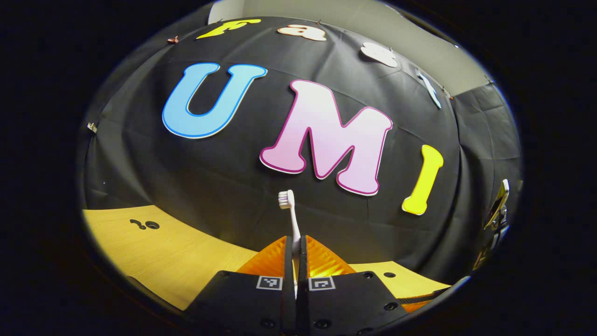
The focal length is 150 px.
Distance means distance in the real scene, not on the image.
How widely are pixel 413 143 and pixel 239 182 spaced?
0.597m

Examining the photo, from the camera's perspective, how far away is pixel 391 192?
428 mm

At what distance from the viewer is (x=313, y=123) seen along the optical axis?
14.68 inches

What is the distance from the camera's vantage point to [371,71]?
1.270 feet

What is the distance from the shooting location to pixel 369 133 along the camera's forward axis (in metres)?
0.398

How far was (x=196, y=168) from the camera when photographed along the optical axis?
35.2cm

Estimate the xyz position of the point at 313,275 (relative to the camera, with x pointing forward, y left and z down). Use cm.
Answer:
(7.0, -0.9, 7.1)

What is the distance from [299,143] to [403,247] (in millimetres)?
686

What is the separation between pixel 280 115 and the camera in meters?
0.362

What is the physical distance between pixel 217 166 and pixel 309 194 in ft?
0.860

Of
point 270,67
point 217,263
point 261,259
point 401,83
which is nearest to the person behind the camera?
point 261,259

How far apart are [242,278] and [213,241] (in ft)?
1.534

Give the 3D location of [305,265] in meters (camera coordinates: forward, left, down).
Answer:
(0.080, -0.005, 0.071)

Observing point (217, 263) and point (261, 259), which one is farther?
point (217, 263)

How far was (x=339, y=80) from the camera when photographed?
0.377m

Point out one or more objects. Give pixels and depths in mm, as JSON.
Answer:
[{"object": "black cloth wall", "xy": [261, 205], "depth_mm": 387}]

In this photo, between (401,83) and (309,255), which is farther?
(401,83)

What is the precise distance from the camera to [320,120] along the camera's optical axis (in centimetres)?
37.5
